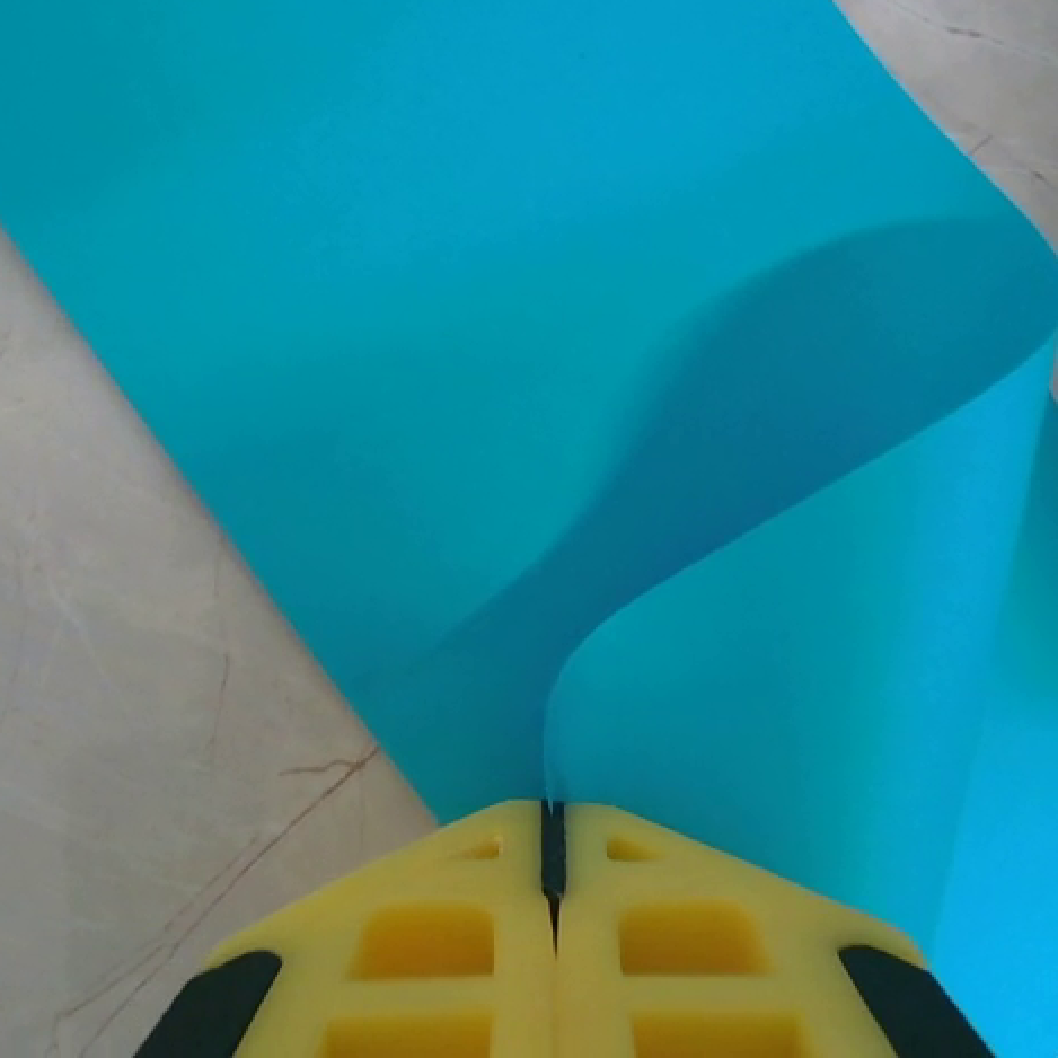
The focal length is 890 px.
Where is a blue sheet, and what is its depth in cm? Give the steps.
Position in the image: (585, 337)
Endpoints: (295, 624), (953, 147)
Apparent size = sqrt((953 - 295)**2 + (624 - 147)**2) = 813 px
True size ~ 9.9 cm
Depth = focal length * true size / apparent size = 890 * 9.9 / 813 = 10.8 cm
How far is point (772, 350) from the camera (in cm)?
10.5
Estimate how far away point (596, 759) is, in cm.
9.7
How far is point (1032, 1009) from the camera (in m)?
0.115
